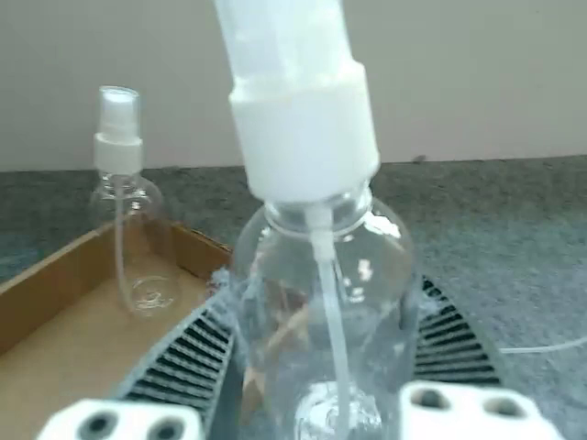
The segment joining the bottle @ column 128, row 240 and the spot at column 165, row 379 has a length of 7.3 inches.
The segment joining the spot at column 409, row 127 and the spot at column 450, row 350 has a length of 15.1 inches.
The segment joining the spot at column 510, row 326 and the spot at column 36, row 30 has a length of 17.3 inches.
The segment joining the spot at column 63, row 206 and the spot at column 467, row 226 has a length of 14.6 inches.
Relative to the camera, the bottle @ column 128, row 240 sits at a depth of 10.2 inches.
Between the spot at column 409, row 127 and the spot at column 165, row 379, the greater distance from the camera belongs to the spot at column 409, row 127.
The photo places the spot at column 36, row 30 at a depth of 13.6 inches.
